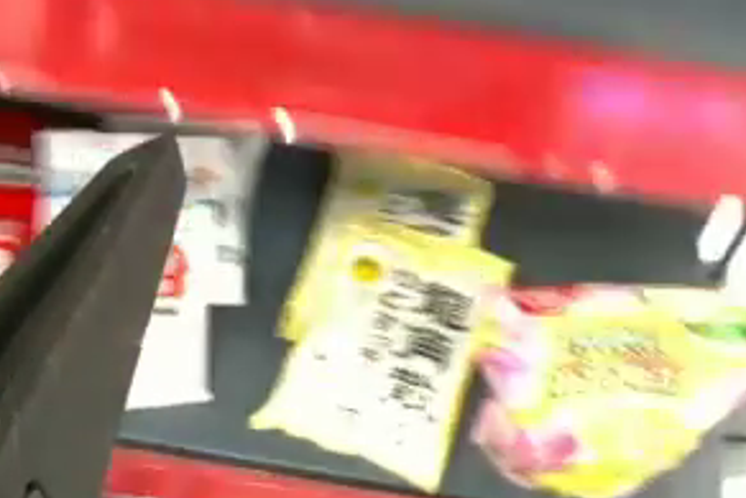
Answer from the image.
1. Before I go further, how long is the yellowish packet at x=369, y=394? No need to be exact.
7 inches.
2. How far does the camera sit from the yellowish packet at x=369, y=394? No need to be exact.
24 inches.
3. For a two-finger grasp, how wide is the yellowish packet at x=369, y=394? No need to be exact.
5 inches.
